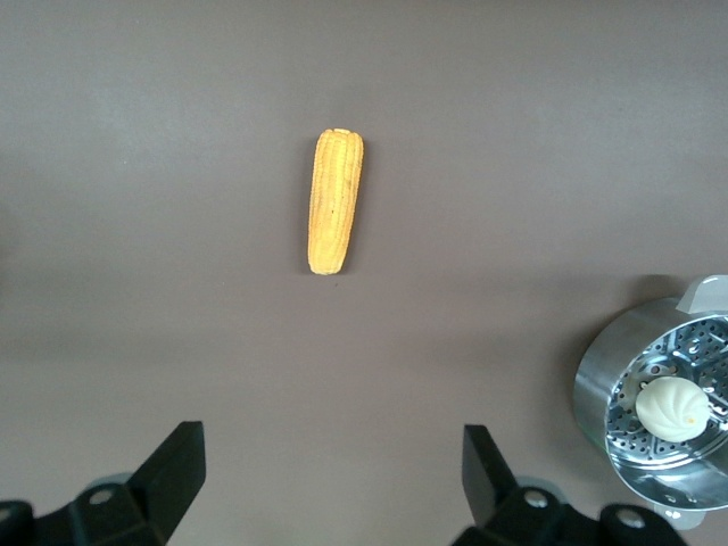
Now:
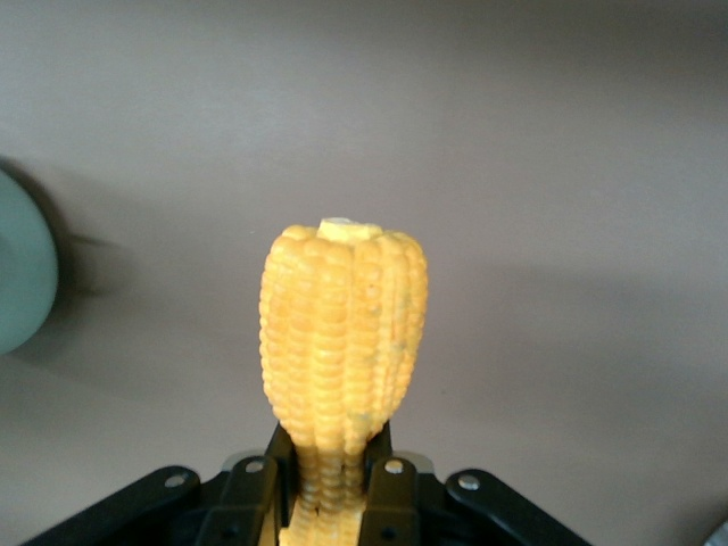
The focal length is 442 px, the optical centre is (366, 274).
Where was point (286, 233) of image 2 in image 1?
moved
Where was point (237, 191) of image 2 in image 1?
[99, 126]
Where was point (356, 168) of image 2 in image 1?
[212, 86]
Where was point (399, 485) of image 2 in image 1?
on the gripper
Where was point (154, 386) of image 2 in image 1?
[50, 343]
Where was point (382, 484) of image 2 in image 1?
on the gripper
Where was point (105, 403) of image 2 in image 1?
out of view
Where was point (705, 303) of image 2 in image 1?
[535, 160]
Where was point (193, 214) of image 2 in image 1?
[59, 156]
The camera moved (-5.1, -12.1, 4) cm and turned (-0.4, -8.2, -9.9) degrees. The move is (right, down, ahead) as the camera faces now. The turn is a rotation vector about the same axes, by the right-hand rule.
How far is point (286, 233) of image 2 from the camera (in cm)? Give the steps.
Match in image 1: it moved, so can't triangulate
Depth by eye: about 12.3 cm
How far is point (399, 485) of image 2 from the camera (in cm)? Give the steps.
Match in image 1: it moves with the camera, so can't triangulate
Depth by eye: about 11.0 cm
